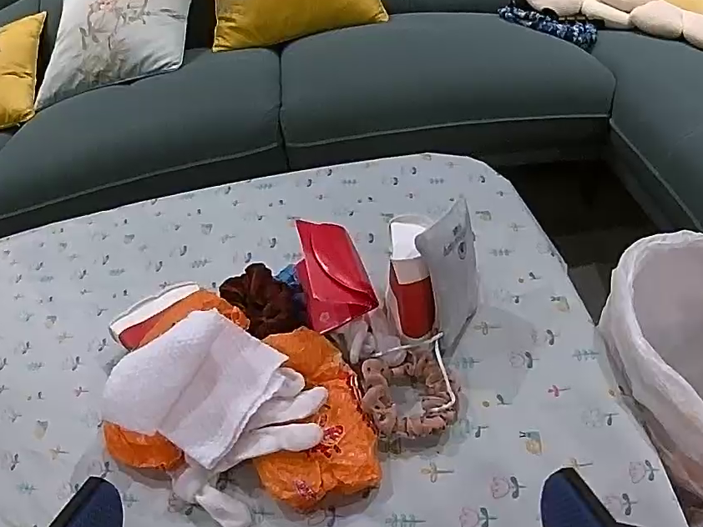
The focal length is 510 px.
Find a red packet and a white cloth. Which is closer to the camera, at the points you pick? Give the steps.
Red packet: at (332, 275), depth ≈ 36.4 cm
White cloth: at (198, 383), depth ≈ 33.0 cm
Depths: 33.0 < 36.4
Closer to the camera: white cloth
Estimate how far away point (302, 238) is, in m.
0.387
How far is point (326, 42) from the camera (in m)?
1.027
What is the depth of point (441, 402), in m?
0.337
